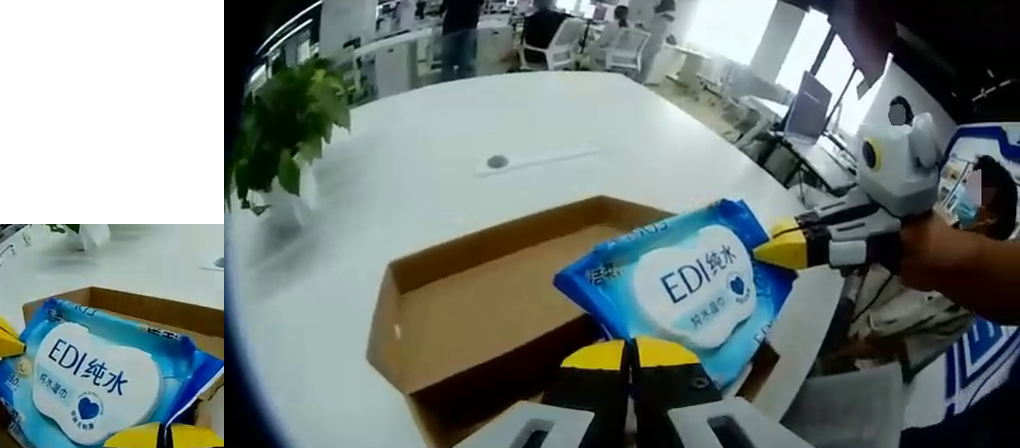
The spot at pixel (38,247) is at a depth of 1007 mm.
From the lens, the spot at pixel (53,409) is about 158 mm away.
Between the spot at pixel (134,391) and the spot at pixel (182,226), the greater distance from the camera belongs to the spot at pixel (182,226).
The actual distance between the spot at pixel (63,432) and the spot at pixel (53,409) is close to 17 mm.
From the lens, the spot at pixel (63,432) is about 152 mm away.
